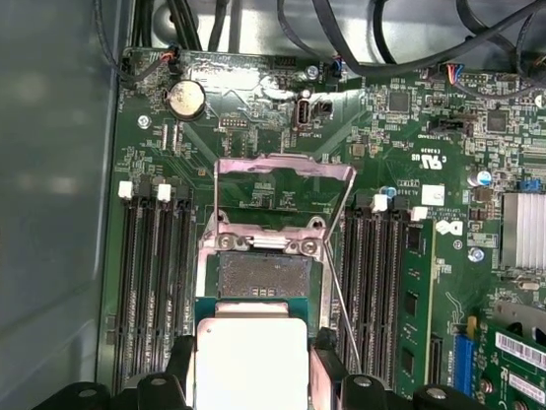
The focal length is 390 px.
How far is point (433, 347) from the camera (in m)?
0.21
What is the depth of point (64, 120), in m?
0.16
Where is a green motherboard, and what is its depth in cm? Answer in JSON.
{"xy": [424, 273], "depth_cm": 19.5}
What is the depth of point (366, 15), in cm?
24.2
